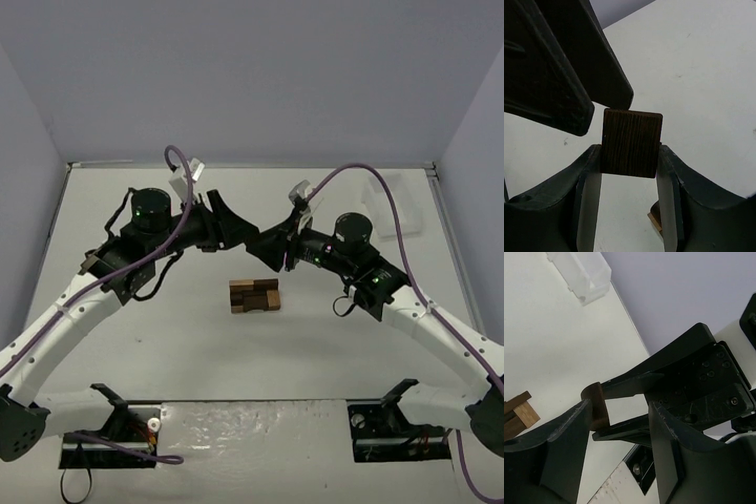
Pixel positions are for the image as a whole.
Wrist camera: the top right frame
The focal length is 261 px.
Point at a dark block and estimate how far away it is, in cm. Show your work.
Pixel: (631, 142)
Endpoints: (627, 175), (633, 110)
Span in the image = sqrt((633 - 627)^2 + (175 - 110)^2) = 65 px
Physical span ≈ 3.4 cm
Depth = focal length * physical span / span in the image = 261 * 3.4 / 65 = 13.7 cm
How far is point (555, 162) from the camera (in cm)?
50.1
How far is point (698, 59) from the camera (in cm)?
57.3
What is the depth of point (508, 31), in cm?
9.2
